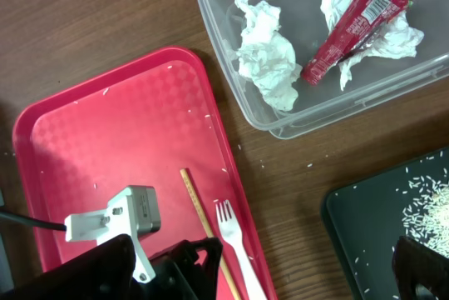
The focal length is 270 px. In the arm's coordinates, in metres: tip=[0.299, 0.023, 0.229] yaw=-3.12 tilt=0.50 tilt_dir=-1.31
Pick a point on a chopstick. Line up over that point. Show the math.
Chopstick: at (189, 186)
Going straight down, the gripper lands at: (290, 189)
Gap right in the image ≈ -0.128 m
Gap up in the image ≈ 0.003 m
Image right, in the arm's axes = (cos(yaw), sin(yaw)) = (cos(-3.12), sin(-3.12)) = (-1.000, -0.022)
Image up, in the arm's axes = (-sin(yaw), cos(yaw)) = (0.022, -1.000)
Move = gap right × image right + gap up × image up = -0.128 × (-1.000, -0.022) + 0.003 × (0.022, -1.000) = (0.128, 0.000) m
New position = tip + move = (0.299, 0.023) + (0.128, 0.000) = (0.427, 0.023) m
Distance to move = √(0.128² + 0.000²) = 0.128 m
Already lined up (within 0.02 m)? 0.128 ≥ 0.02, so no
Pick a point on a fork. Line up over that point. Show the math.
Fork: at (228, 222)
Going straight down, the gripper lands at: (290, 189)
Gap right in the image ≈ -0.075 m
Gap up in the image ≈ -0.039 m
Image right, in the arm's axes = (cos(yaw), sin(yaw)) = (cos(-3.12), sin(-3.12)) = (-1.000, -0.022)
Image up, in the arm's axes = (-sin(yaw), cos(yaw)) = (0.022, -1.000)
Move = gap right × image right + gap up × image up = -0.075 × (-1.000, -0.022) + (-0.039) × (0.022, -1.000) = (0.074, 0.041) m
New position = tip + move = (0.299, 0.023) + (0.074, 0.041) = (0.373, 0.064) m
Distance to move = √(0.074² + 0.041²) = 0.085 m
Already lined up (within 0.02 m)? 0.085 ≥ 0.02, so no
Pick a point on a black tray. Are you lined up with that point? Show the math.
Black tray: at (362, 216)
Going straight down, the gripper lands at: (290, 189)
Gap right in the image ≈ 0.084 m
Gap up in the image ≈ -0.029 m
Image right, in the arm's axes = (cos(yaw), sin(yaw)) = (cos(-3.12), sin(-3.12)) = (-1.000, -0.022)
Image up, in the arm's axes = (-sin(yaw), cos(yaw)) = (0.022, -1.000)
Move = gap right × image right + gap up × image up = 0.084 × (-1.000, -0.022) + (-0.029) × (0.022, -1.000) = (-0.085, 0.027) m
New position = tip + move = (0.299, 0.023) + (-0.085, 0.027) = (0.214, 0.050) m
Distance to move = √((-0.085)² + 0.027²) = 0.089 m
Lined up (within 0.02 m)? 0.089 ≥ 0.02, so no
